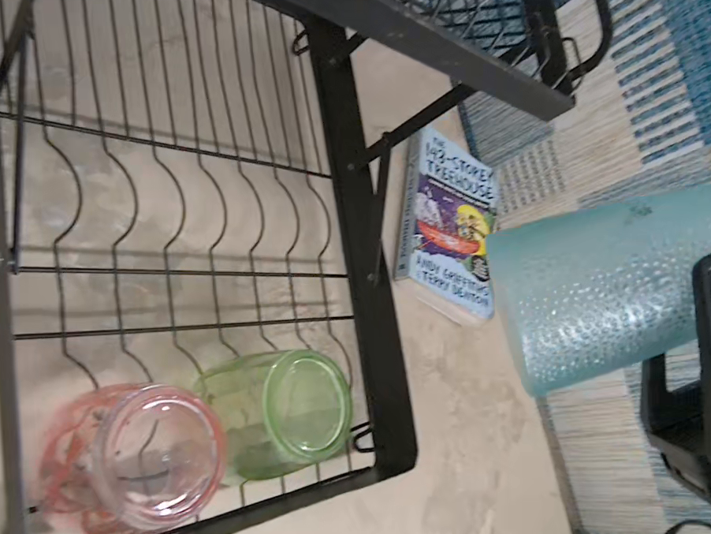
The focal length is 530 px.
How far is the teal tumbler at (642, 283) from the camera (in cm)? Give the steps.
Physical span: about 6.7 cm
Edges: (614, 202), (666, 351)
Span in pixels = sqrt((666 - 614)^2 + (351 - 202)^2) = 158 px
Distance = focal length * physical span / span in pixels = 530 * 6.7 / 158 = 22.5 cm
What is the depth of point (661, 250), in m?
0.227
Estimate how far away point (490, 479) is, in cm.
60.3
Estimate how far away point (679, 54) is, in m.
0.584
